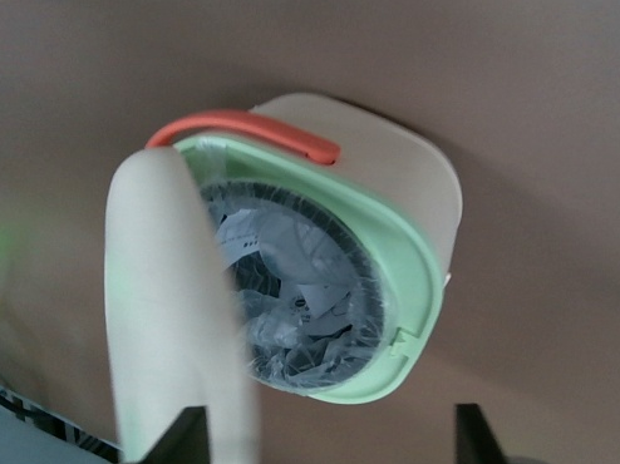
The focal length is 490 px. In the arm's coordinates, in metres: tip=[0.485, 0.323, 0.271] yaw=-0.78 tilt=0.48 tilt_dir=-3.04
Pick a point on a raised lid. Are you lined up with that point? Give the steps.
Raised lid: pixel (173, 315)
Spot straight below the gripper: (421, 233)
Offset right in the picture ≈ -0.090 m
Offset up in the picture ≈ -0.007 m
Picture right, in the arm's axes = (cos(yaw), sin(yaw)) = (cos(-0.78), sin(-0.78)) = (0.711, -0.703)
Picture up, in the arm's axes = (-sin(yaw), cos(yaw)) = (0.703, 0.711)
Move = offset right × picture right + offset up × picture up = -0.090 × (0.711, -0.703) + (-0.007) × (0.703, 0.711) = (-0.069, 0.058) m
Target = tip + move = (0.485, 0.323) + (-0.069, 0.058) = (0.416, 0.381) m
Distance to move = √((-0.069)² + 0.058²) = 0.090 m
Lined up (within 0.02 m)? 0.090 ≥ 0.02, so no
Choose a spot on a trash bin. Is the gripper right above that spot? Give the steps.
Trash bin: pixel (338, 240)
Spot straight below the gripper: (421, 233)
Offset right in the picture ≈ -0.042 m
Offset up in the picture ≈ -0.004 m
Picture right, in the arm's axes = (cos(yaw), sin(yaw)) = (cos(-0.78), sin(-0.78)) = (0.711, -0.703)
Picture up, in the arm's axes = (-sin(yaw), cos(yaw)) = (0.703, 0.711)
Move = offset right × picture right + offset up × picture up = -0.042 × (0.711, -0.703) + (-0.004) × (0.703, 0.711) = (-0.033, 0.027) m
Target = tip + move = (0.485, 0.323) + (-0.033, 0.027) = (0.452, 0.350) m
Distance to move = √((-0.033)² + 0.027²) = 0.043 m
Lined up (within 0.02 m)? 0.043 ≥ 0.02, so no
